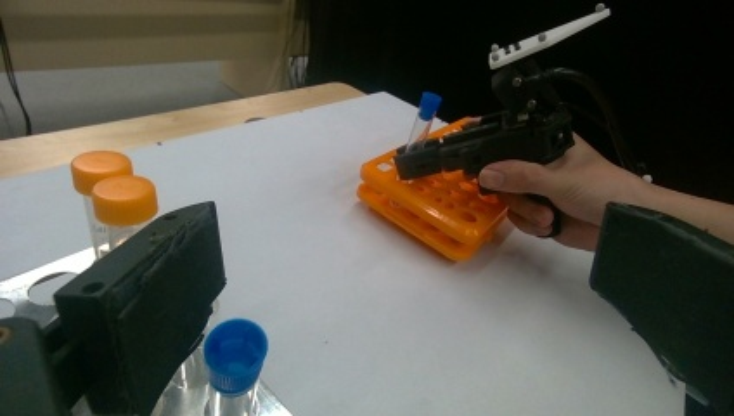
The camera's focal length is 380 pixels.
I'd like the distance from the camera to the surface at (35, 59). It's about 118.1 cm away.
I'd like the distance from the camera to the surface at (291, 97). It's about 61.4 cm away.
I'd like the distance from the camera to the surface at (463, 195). It's about 34.5 cm away.
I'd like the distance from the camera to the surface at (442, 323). It's about 28.4 cm away.
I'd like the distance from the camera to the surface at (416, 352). It's about 25.9 cm away.
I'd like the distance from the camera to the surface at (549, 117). It's about 27.2 cm away.
